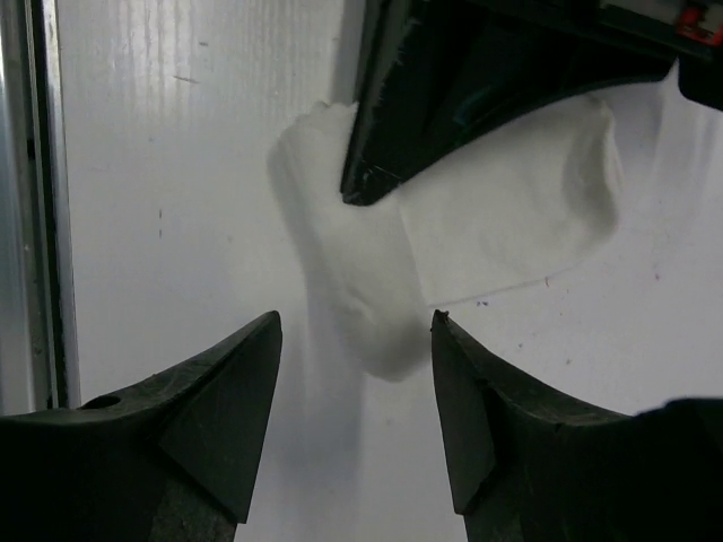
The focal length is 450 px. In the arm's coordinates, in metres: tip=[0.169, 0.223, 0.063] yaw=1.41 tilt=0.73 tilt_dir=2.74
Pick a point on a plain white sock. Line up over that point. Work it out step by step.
Plain white sock: pixel (373, 306)
Spot straight below the gripper: (335, 289)
Offset right in the image ≈ 0.018 m
Offset up in the image ≈ -0.009 m
Image right, in the arm's axes = (cos(yaw), sin(yaw)) = (cos(1.41), sin(1.41)) = (0.160, 0.987)
Image up, in the arm's axes = (-sin(yaw), cos(yaw)) = (-0.987, 0.160)
Move = offset right × image right + offset up × image up = 0.018 × (0.160, 0.987) + (-0.009) × (-0.987, 0.160) = (0.012, 0.016) m
New position = tip + move = (0.169, 0.223) + (0.012, 0.016) = (0.181, 0.239) m
Length of the move = √(0.012² + 0.016²) = 0.02000 m
Lined up to begin with (within 0.02 m)? 0.02000 ≥ 0.02, so no
